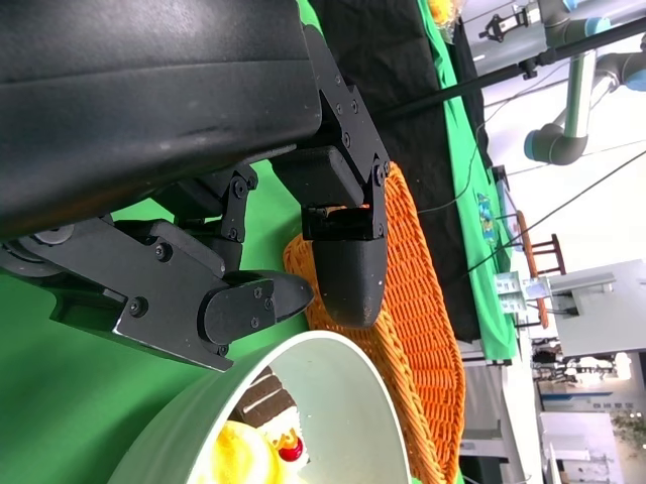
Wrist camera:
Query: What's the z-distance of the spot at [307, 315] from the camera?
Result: 35.7 cm.
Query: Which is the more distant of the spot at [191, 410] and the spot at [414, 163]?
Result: The spot at [414, 163].
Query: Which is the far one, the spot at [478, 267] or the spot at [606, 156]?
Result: The spot at [606, 156].
